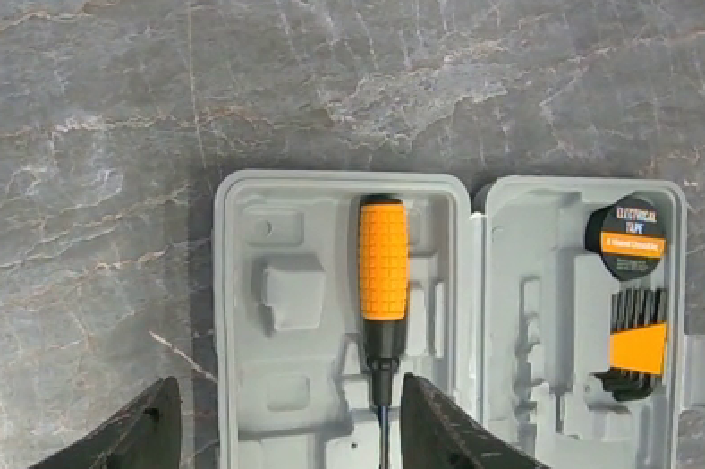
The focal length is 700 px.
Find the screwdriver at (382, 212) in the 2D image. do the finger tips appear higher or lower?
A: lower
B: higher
A
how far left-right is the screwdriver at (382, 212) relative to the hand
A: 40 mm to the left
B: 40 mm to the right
B
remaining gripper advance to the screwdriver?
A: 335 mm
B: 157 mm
B
